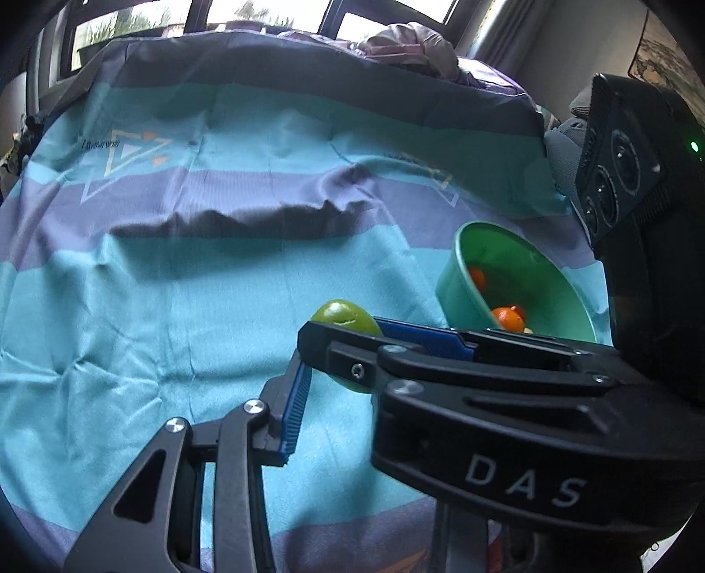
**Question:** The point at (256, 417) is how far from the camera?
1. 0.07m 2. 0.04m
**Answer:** 1.

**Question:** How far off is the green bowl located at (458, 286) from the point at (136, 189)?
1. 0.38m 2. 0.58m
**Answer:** 1.

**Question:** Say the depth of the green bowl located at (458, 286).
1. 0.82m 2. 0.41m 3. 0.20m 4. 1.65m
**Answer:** 3.

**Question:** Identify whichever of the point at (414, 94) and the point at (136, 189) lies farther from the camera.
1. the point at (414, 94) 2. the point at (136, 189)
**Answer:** 1.

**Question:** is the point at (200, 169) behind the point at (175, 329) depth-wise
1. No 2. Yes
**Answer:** 2.

